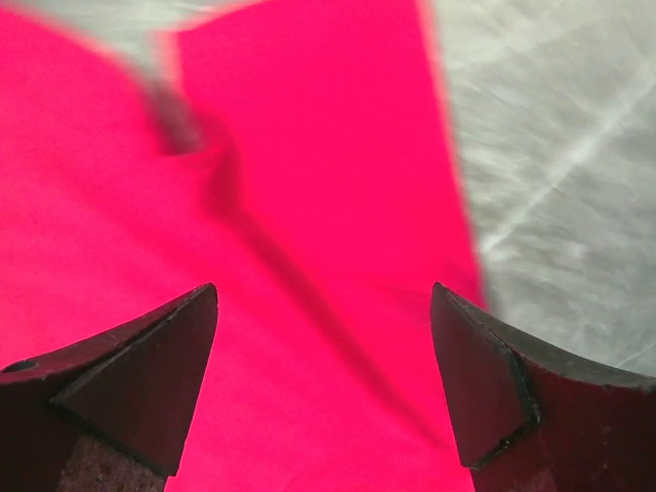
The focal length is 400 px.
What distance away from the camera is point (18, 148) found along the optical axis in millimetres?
329

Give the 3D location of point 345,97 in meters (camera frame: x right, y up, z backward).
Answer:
(0.006, 0.089, -0.247)

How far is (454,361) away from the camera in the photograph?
0.118 metres

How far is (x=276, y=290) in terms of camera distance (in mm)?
271

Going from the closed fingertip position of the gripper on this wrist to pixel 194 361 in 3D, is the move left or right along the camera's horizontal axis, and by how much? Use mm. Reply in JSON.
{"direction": "left", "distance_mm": 39}

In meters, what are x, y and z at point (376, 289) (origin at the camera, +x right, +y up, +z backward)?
(0.026, -0.029, -0.254)

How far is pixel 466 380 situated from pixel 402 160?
16.0 centimetres

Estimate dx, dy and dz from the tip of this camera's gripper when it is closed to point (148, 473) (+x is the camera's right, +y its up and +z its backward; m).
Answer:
(-0.040, -0.036, 0.054)

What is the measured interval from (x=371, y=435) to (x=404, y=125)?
0.199 m

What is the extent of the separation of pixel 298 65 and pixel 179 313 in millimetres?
193

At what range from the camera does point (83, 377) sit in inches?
2.81

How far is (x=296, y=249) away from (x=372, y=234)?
5.1 centimetres

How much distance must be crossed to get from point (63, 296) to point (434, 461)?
31.8 cm

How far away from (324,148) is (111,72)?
17.8 cm

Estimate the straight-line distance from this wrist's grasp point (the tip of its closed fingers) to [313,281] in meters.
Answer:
0.114

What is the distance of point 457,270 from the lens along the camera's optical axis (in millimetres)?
239

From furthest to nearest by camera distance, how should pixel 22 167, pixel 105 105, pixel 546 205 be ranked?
pixel 22 167, pixel 105 105, pixel 546 205

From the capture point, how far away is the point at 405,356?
0.253 meters

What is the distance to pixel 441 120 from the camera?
0.761ft

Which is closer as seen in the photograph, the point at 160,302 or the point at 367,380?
the point at 367,380

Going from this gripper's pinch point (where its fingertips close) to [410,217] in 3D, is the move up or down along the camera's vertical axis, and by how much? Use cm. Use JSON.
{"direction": "up", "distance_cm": 3.4}

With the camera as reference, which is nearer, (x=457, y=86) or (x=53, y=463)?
(x=53, y=463)

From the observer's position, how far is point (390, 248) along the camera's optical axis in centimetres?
24.9

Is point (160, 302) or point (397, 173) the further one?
point (160, 302)

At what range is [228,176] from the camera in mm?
272

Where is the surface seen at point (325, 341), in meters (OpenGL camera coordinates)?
(-0.007, -0.064, -0.266)

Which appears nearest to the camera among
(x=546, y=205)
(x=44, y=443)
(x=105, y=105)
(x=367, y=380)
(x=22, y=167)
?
(x=44, y=443)
